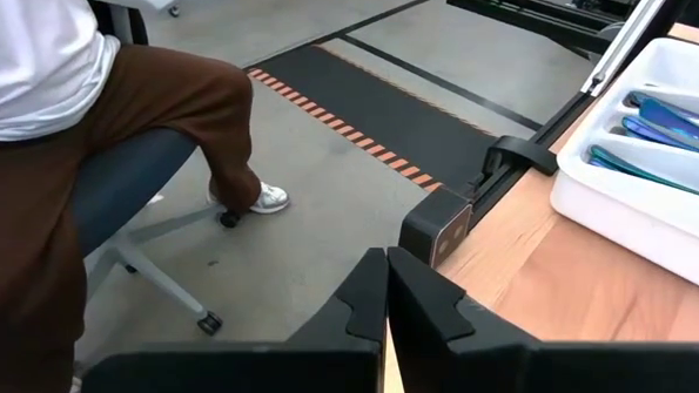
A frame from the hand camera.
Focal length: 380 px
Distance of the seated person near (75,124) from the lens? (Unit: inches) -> That's 22.1 inches.
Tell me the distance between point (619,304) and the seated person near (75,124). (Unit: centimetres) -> The distance is about 69.3 centimetres.
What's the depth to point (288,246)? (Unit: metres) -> Maybe 1.244 metres.
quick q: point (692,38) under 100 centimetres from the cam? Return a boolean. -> True
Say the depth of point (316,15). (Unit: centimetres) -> About 259.0 centimetres.
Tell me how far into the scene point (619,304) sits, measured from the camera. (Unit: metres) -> 0.256 metres.
